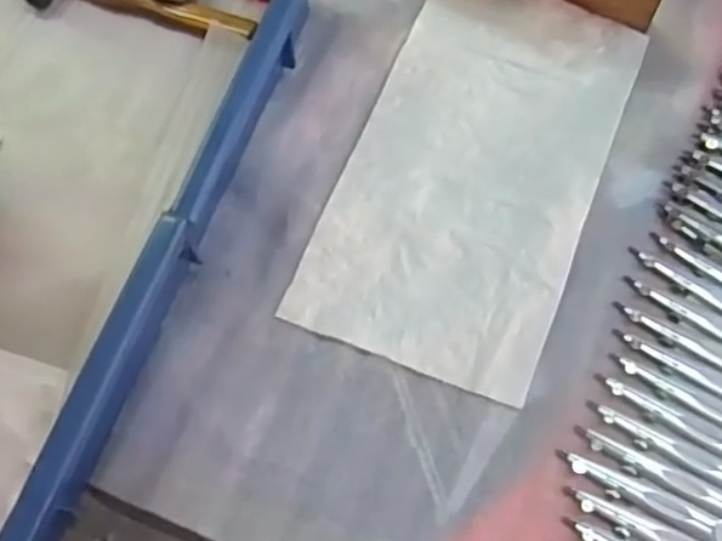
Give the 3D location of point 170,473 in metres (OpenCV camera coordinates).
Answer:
(-0.099, 0.109, 0.419)

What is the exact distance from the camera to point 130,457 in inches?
16.65

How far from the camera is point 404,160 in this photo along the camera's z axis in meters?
0.49

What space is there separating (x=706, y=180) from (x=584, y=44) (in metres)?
0.13

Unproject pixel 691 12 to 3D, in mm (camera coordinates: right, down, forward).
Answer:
(234, -181, 524)

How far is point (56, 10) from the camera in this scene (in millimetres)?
538

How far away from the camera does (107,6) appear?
21.13 inches

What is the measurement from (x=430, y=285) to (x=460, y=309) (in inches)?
0.93

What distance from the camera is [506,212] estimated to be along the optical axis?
1.534 ft

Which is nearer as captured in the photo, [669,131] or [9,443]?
[9,443]

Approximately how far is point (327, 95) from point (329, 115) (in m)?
0.01

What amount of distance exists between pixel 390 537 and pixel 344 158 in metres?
0.23

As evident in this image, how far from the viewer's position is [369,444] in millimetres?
429

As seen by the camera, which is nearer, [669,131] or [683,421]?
[683,421]

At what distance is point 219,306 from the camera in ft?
1.49

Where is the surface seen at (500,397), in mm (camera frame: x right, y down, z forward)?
(81, 72, 429)

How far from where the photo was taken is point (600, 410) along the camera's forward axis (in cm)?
42.6

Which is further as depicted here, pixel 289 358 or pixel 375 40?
pixel 375 40

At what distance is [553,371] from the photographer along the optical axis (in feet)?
1.44

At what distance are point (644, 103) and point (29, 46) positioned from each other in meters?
0.41

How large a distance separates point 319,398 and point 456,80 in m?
0.23
